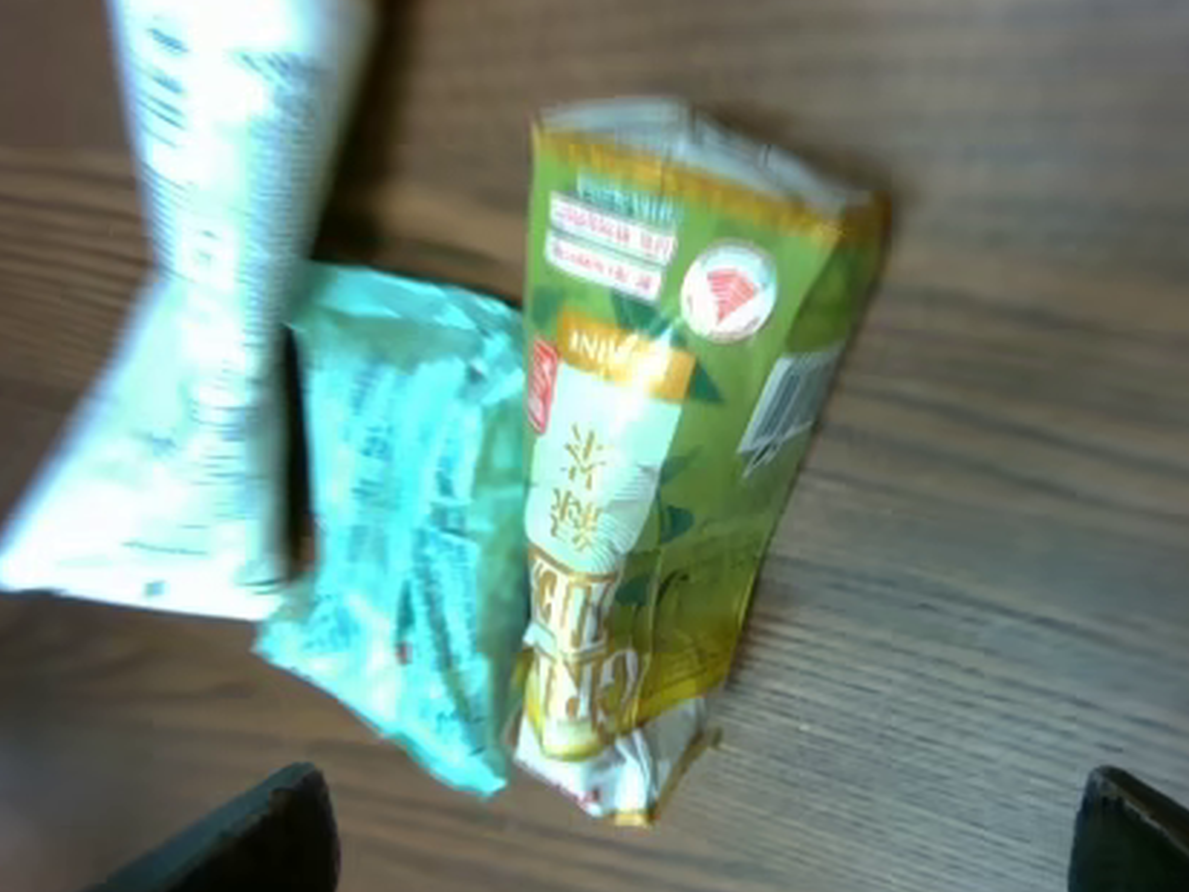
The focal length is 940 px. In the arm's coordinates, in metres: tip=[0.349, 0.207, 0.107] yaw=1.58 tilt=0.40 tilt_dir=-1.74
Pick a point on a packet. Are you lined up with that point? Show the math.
Packet: pixel (702, 249)
Where the gripper would land: (911, 466)
Offset right in the picture ≈ -0.027 m
Offset up in the picture ≈ 0.048 m
Picture right, in the arm's axes = (cos(yaw), sin(yaw)) = (cos(1.58), sin(1.58)) = (-0.009, 1.000)
Picture up, in the arm's axes = (-sin(yaw), cos(yaw)) = (-1.000, -0.009)
Move = offset right × picture right + offset up × picture up = -0.027 × (-0.009, 1.000) + 0.048 × (-1.000, -0.009) = (-0.048, -0.027) m
Goal = tip + move = (0.349, 0.207) + (-0.048, -0.027) = (0.301, 0.180) m
Length of the move = √((-0.048)² + (-0.027)²) = 0.055 m
Lined up (within 0.02 m)? 0.055 ≥ 0.02, so no
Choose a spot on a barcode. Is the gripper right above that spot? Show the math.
Barcode: pixel (800, 379)
Where the gripper would land: (911, 466)
Offset right in the picture ≈ -0.016 m
Offset up in the picture ≈ 0.024 m
Picture right, in the arm's axes = (cos(yaw), sin(yaw)) = (cos(1.58), sin(1.58)) = (-0.009, 1.000)
Picture up, in the arm's axes = (-sin(yaw), cos(yaw)) = (-1.000, -0.009)
Move = offset right × picture right + offset up × picture up = -0.016 × (-0.009, 1.000) + 0.024 × (-1.000, -0.009) = (-0.024, -0.016) m
Goal = tip + move = (0.349, 0.207) + (-0.024, -0.016) = (0.325, 0.191) m
Length of the move = √((-0.024)² + (-0.016)²) = 0.029 m
Lined up (within 0.02 m)? 0.029 ≥ 0.02, so no
